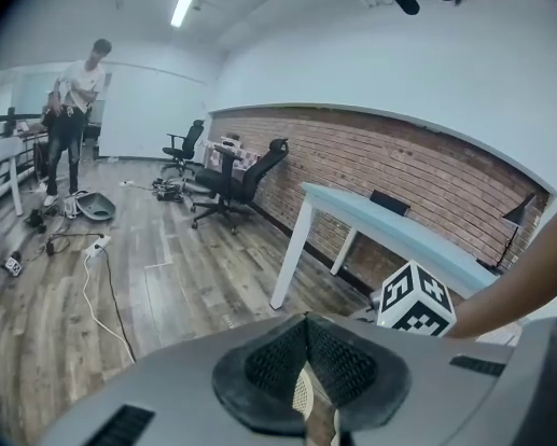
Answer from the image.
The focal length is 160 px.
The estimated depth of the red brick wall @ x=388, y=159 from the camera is 1.055 metres.
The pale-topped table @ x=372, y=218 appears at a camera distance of 0.469 metres.
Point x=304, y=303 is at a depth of 1.031 metres.
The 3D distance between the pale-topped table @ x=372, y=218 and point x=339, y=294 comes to 0.945 metres.
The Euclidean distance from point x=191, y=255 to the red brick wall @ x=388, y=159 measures 1.673 metres.
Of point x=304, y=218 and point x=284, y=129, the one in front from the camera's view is point x=304, y=218.
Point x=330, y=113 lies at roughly 1.407 metres from the camera.
